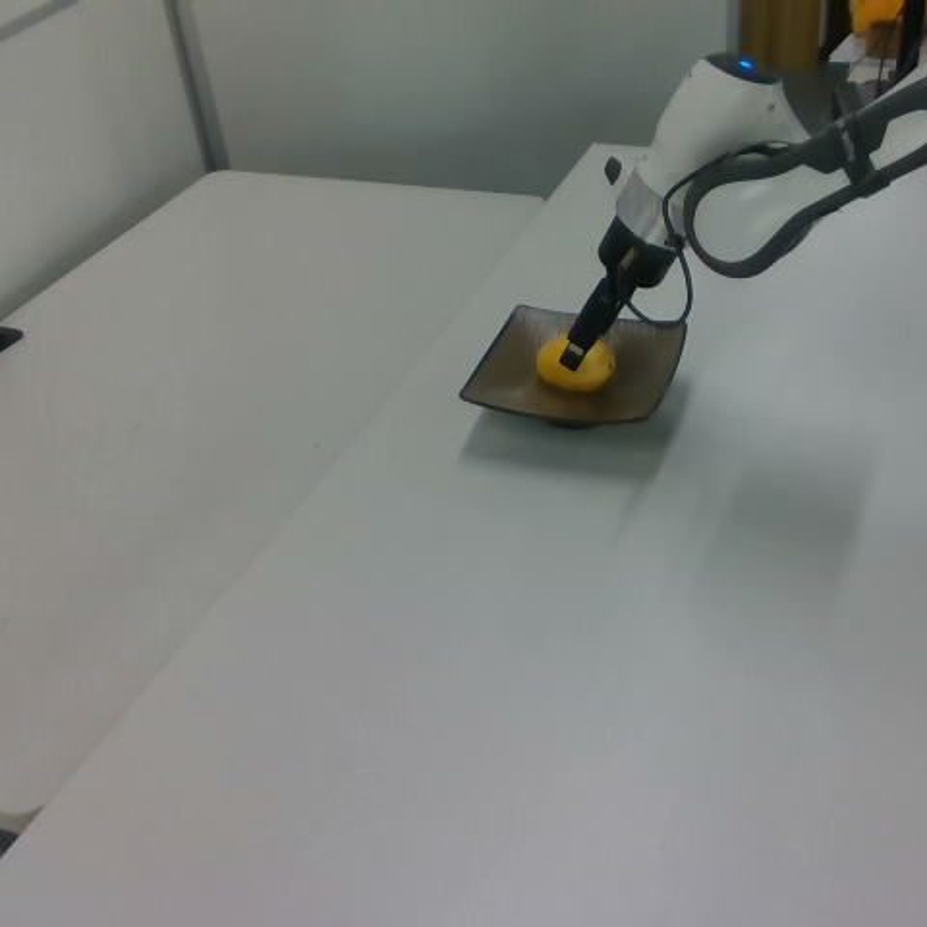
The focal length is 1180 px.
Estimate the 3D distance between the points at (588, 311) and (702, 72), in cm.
25.2
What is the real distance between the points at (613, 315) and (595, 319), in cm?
3.9
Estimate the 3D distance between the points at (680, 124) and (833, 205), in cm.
18.2
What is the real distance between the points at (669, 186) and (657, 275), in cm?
10.4
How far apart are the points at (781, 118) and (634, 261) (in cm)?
19.7
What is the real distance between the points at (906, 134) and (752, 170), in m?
0.13
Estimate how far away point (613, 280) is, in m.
1.18
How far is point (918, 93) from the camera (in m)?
0.91
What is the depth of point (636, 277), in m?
1.17
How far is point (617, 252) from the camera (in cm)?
116.8
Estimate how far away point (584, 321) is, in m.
1.18
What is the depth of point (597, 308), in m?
1.17
